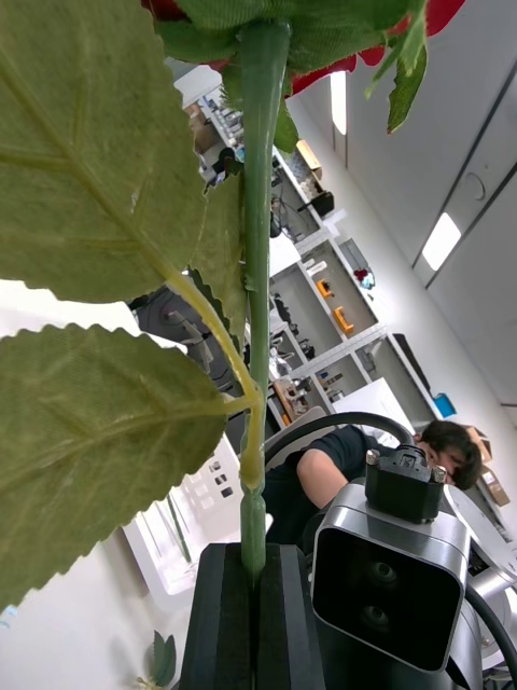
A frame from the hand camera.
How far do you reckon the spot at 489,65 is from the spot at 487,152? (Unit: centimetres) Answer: Looks like 59.1 cm.
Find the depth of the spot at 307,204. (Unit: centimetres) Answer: It's 568.3 cm away.
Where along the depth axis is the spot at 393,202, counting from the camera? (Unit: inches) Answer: Around 195.8 in.
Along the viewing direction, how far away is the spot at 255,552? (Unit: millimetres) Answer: Around 94 mm.
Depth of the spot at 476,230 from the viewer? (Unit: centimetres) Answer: That's 371.8 cm.
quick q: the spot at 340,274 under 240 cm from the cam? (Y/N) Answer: N.
